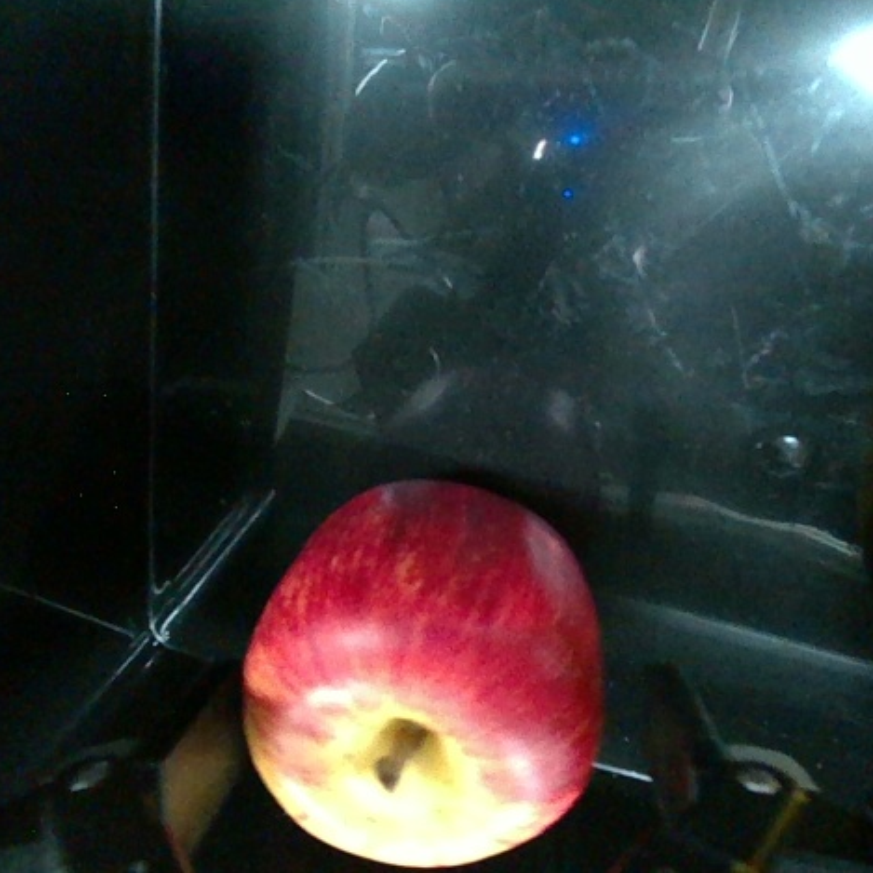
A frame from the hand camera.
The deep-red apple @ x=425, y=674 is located 5.0 centimetres from the end effector's fingertips.
